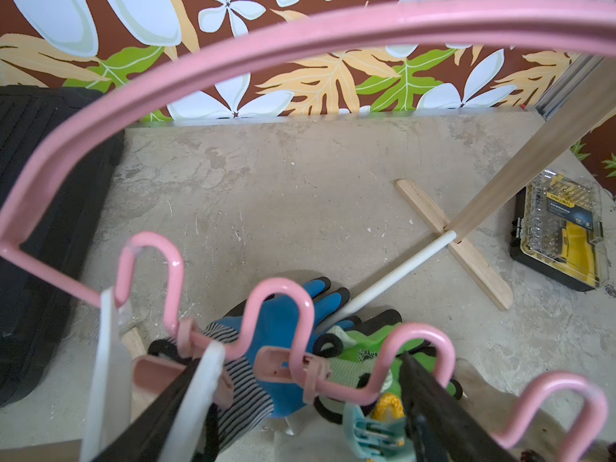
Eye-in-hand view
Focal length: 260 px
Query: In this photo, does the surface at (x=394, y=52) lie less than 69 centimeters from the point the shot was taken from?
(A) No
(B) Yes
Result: B
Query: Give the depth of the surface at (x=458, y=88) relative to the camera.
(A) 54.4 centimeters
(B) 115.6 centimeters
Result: A
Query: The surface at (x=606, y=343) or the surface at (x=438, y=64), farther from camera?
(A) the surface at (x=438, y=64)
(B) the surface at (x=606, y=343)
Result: A
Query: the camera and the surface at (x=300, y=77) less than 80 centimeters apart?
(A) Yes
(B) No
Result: A
